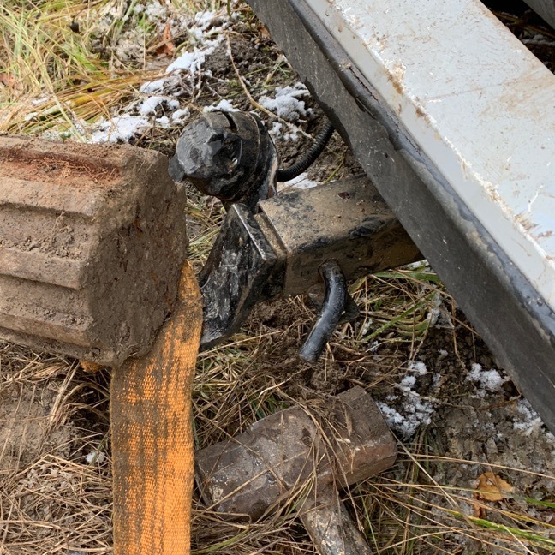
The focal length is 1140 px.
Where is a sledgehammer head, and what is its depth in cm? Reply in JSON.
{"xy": [296, 455], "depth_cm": 83.6}
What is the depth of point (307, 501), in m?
0.822
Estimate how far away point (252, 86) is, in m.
1.160
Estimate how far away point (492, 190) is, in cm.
56.7
